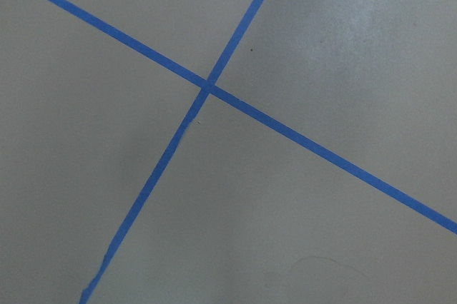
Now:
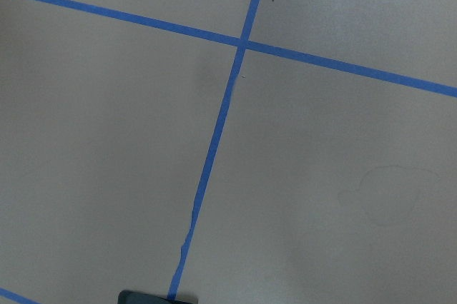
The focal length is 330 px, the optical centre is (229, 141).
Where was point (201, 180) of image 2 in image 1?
[123, 222]
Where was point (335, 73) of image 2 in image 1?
[294, 147]
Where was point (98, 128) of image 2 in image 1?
[20, 134]
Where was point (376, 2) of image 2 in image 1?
[355, 85]
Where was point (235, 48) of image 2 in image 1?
[198, 89]
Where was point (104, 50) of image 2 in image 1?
[50, 47]
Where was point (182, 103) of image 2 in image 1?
[124, 133]
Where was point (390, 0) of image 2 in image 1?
[369, 87]
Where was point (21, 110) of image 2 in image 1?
out of view
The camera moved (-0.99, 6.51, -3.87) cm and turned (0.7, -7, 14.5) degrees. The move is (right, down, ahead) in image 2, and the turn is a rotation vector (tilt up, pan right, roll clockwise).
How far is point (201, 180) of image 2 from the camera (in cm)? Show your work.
Same point in image 1: (123, 222)
Lens distortion: small
Corrected for the turn = (123, 222) rotated by (-0.7, 7, -14.5) degrees = (189, 242)
Disparity in y = 242 - 180 = 62 px
Pixels from centre = 242 - 141 = 101 px
Depth = (focal length · move down - pixels from centre · move ahead) / disparity = (330 · 6.51 - 101 · (-3.87)) / 62 = (2148.3 - (-390.87)) / 62 = 2539.17 / 62 = 41.0 cm
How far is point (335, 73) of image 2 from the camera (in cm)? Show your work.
Same point in image 1: (294, 147)
Lens distortion: small
Corrected for the turn = (294, 147) rotated by (-0.7, 7, -14.5) degrees = (337, 129)
Disparity in y = 129 - 73 = 56 px
Pixels from centre = 129 - 141 = -12 px
Depth = (focal length · move down - pixels from centre · move ahead) / disparity = (330 · 6.51 - (-12) · (-3.87)) / 56 = (2148.3 - 46.44) / 56 = 2101.86 / 56 = 37.5 cm
